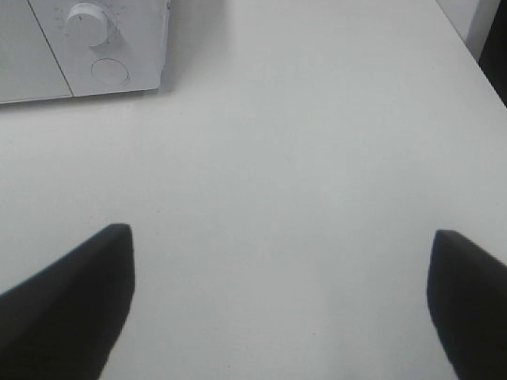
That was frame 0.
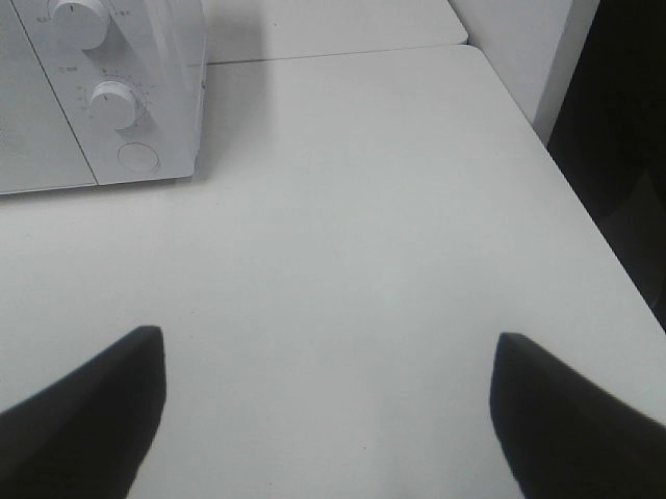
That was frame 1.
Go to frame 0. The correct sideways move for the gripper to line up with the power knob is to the left.
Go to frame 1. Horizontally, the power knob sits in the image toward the left.
